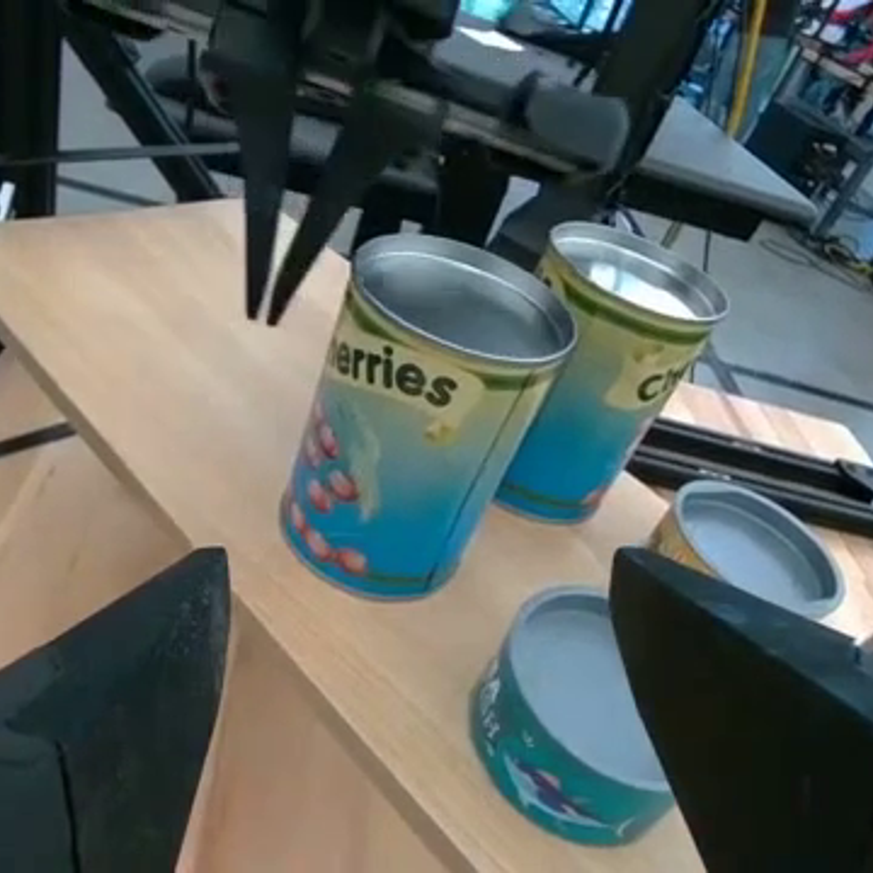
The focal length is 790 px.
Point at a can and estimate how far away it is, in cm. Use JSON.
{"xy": [452, 338], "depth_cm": 21.1}
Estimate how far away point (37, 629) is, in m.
0.382
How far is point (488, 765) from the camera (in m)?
0.220
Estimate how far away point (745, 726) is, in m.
0.077
